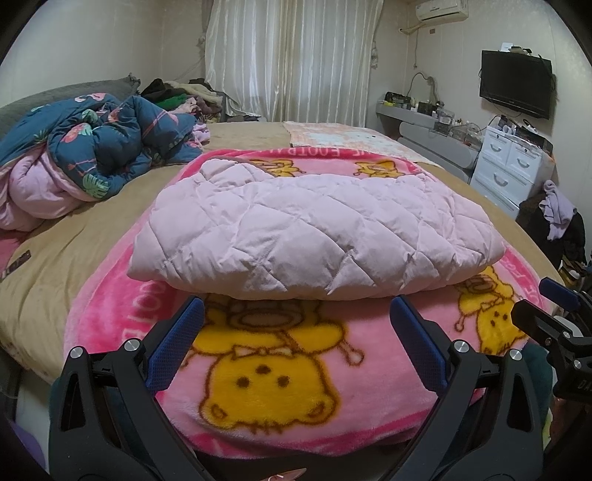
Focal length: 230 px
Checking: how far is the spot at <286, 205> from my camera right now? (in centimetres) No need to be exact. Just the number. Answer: 29
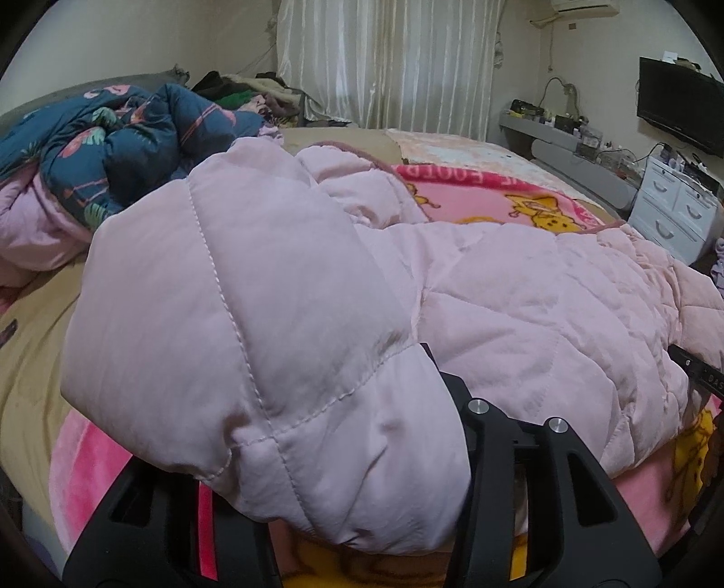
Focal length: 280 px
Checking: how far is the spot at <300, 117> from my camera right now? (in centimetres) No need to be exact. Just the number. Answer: 216
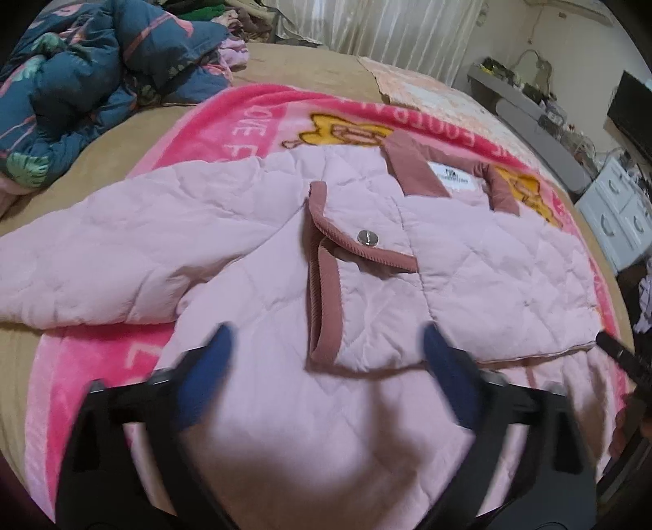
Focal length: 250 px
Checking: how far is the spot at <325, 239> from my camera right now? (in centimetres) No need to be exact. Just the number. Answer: 17
